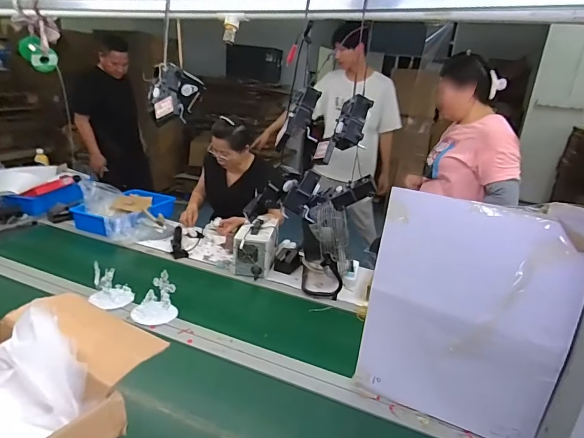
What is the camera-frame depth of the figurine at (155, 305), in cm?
116.4
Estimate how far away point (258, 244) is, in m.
1.458
